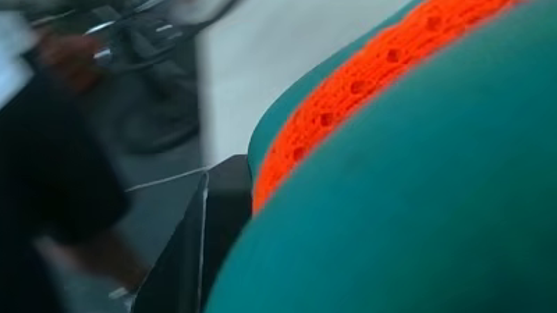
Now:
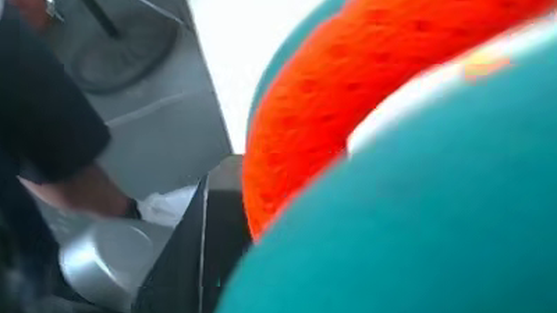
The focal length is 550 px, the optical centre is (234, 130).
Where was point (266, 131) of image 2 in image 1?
moved
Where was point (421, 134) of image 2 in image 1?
moved
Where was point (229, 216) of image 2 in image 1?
on the gripper
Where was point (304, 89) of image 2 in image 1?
moved
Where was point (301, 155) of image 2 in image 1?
moved
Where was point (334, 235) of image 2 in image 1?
moved
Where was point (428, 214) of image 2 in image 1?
moved
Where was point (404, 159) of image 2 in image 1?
moved
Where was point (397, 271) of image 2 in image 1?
moved
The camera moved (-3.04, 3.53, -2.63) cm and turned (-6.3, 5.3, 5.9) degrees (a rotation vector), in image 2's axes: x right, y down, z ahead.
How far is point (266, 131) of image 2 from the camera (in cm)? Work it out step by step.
In image 1: it moved, so can't triangulate
Depth by eye ≈ 6.5 cm
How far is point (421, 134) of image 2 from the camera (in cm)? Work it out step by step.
In image 1: it moved, so can't triangulate
Depth by eye ≈ 5.5 cm
